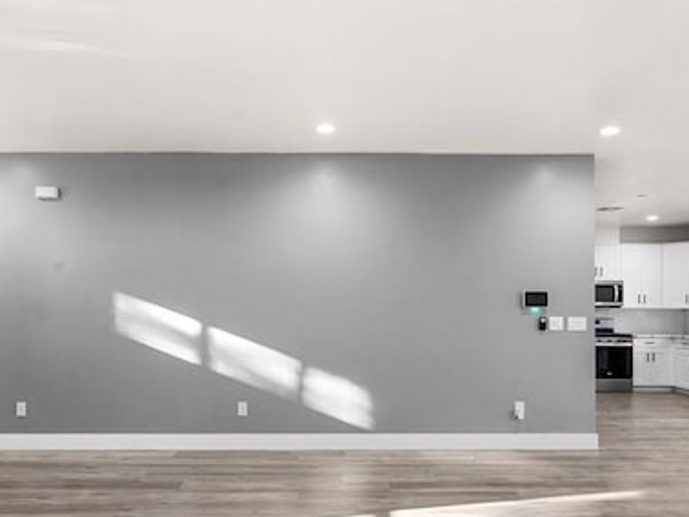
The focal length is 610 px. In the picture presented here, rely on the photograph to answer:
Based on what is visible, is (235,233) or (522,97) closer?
(522,97)

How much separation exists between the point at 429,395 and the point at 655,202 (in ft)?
15.8

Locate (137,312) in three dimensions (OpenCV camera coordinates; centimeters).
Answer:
(-198, 52, 585)

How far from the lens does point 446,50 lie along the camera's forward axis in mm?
3614

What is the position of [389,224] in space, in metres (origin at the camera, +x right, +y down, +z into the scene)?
(0.44, -0.32, 5.97)

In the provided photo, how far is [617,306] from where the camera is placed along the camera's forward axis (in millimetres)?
10081

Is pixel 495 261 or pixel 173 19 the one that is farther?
pixel 495 261

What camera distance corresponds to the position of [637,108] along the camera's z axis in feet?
15.1

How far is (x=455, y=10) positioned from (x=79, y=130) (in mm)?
3506

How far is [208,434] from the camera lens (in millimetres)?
5725

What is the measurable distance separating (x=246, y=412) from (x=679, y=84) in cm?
440

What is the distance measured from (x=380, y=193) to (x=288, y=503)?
3.07m

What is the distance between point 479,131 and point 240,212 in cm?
233

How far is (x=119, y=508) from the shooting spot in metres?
3.95

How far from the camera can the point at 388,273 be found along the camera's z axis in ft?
19.4

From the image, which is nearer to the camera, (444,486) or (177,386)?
(444,486)

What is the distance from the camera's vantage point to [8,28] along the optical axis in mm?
3370

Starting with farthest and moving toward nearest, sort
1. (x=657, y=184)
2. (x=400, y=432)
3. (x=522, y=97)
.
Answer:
(x=657, y=184) > (x=400, y=432) > (x=522, y=97)

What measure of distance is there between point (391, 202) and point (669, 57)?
9.15 feet

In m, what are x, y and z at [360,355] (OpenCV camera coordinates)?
(0.16, 0.94, 5.83)

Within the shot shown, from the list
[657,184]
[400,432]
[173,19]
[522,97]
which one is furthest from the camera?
[657,184]

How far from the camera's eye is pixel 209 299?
19.2 ft

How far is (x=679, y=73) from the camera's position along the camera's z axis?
3.95 meters
